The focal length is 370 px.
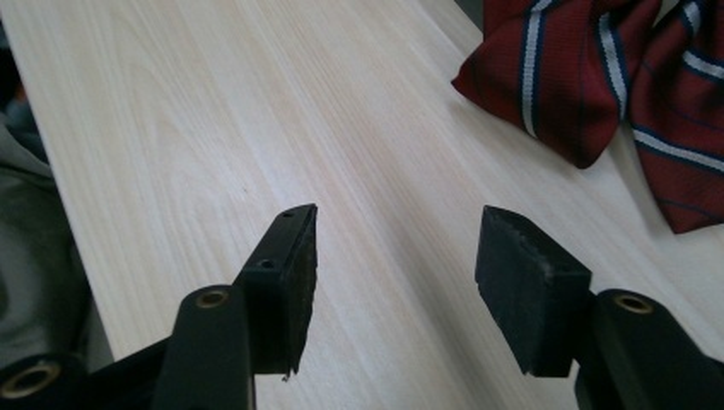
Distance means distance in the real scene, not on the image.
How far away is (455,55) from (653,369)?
15.3 centimetres

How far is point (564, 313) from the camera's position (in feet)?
0.232

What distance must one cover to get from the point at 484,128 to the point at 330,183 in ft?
0.240

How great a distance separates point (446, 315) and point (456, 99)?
9.5 centimetres

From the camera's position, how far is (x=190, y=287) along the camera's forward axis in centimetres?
17.6

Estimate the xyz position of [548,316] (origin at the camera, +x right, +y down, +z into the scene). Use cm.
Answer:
(3.6, 2.2, 7.1)

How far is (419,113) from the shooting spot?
17.1 cm

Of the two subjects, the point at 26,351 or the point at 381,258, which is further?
the point at 26,351

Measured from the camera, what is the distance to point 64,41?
22.5cm

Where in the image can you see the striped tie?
[598,77]

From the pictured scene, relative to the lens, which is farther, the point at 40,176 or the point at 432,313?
the point at 40,176

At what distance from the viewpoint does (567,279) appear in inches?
2.69

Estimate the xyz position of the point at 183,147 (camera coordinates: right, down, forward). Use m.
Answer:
(-0.093, -0.030, 0.193)

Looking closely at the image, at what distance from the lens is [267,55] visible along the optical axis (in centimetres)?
19.4

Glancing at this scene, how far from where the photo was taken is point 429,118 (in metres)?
0.170

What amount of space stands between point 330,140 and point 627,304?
5.36 inches

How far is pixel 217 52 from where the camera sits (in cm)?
20.1

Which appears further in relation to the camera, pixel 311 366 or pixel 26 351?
pixel 26 351
